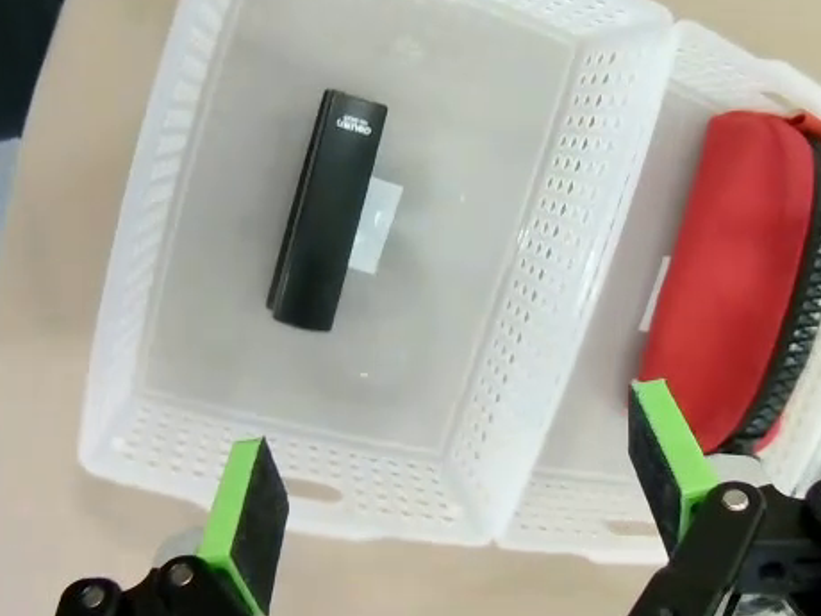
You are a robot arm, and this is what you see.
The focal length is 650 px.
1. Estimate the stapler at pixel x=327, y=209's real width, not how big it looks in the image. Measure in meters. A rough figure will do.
About 0.03 m.
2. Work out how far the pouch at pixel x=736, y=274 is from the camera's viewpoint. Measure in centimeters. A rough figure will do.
Depth: 33 cm.
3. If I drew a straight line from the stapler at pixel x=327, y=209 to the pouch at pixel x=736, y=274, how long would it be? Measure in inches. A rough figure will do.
~9 in
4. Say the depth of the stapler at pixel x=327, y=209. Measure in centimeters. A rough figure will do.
Roughly 29 cm from the viewpoint.
